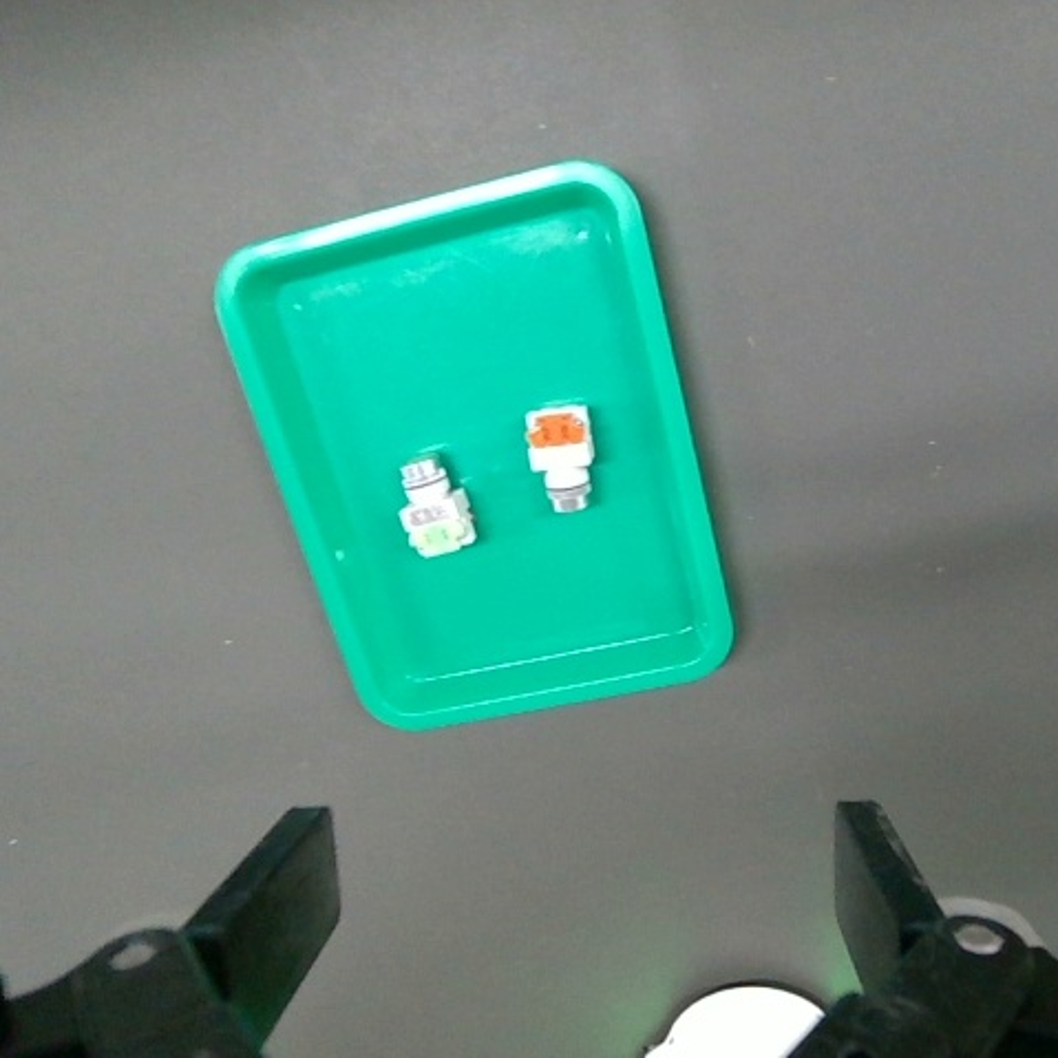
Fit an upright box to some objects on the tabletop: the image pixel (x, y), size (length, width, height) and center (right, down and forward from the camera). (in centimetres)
- green plastic tray: [365, 345], [32.7, 26.0, 3.0], [-2.5, -3.8, 55.7] cm

